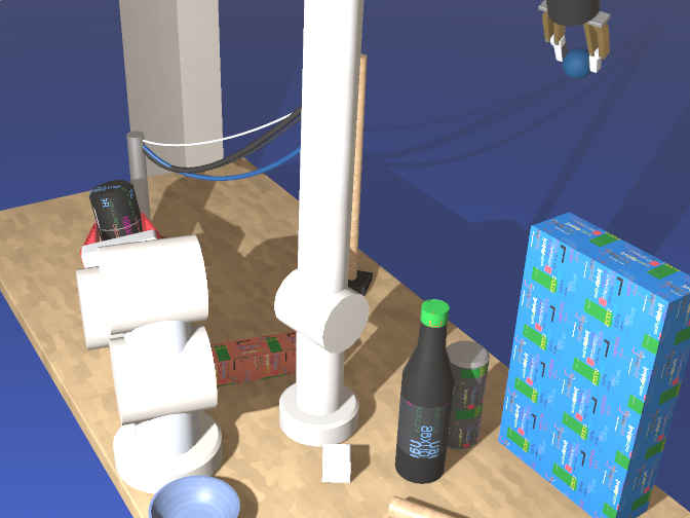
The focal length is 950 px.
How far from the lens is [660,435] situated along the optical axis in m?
1.031

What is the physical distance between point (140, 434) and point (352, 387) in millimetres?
309

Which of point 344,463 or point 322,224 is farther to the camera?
point 344,463

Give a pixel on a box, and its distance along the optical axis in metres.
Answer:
[597,364], 1.013 metres

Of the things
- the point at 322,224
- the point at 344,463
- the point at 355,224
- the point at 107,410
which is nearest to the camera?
the point at 322,224

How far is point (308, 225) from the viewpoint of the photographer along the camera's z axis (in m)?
1.043

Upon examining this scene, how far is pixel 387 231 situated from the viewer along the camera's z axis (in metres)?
2.904

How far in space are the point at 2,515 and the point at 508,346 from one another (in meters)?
1.252

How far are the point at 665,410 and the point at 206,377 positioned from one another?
0.495m

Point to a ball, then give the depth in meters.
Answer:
(577, 64), 1.314 meters

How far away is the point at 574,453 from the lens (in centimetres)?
108.2

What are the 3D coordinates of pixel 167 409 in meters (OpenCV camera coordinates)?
(-0.197, 0.167, 1.050)

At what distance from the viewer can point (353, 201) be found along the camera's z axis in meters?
1.414

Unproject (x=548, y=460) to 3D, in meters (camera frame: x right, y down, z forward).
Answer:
(0.240, 0.238, 1.122)

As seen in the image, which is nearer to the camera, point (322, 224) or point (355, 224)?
point (322, 224)

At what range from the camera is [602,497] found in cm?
106.4

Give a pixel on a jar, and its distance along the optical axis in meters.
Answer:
(116, 210), 1.354 meters

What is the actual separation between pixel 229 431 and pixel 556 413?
1.319ft

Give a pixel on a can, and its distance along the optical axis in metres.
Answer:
[467, 393], 1.127 metres

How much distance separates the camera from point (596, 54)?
1.287 meters

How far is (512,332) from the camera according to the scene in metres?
2.462
